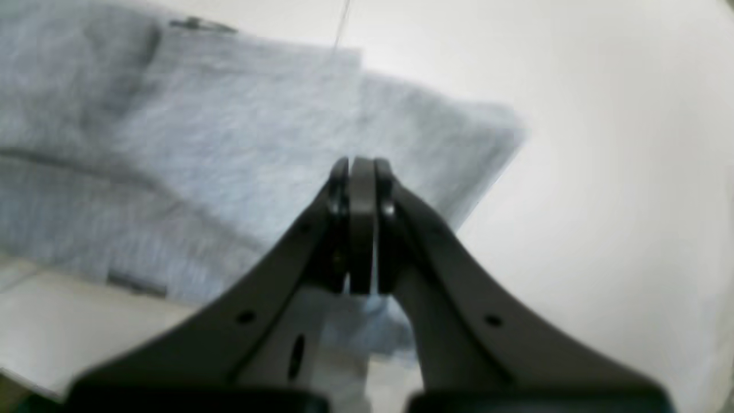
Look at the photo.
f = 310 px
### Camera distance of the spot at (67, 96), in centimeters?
20.0 cm

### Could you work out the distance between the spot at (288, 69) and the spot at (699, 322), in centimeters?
41.4 cm

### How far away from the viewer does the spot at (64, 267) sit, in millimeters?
205 mm

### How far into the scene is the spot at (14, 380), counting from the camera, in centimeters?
20.9 cm

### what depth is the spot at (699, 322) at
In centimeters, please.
27.9 cm

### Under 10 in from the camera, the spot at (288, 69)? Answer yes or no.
yes

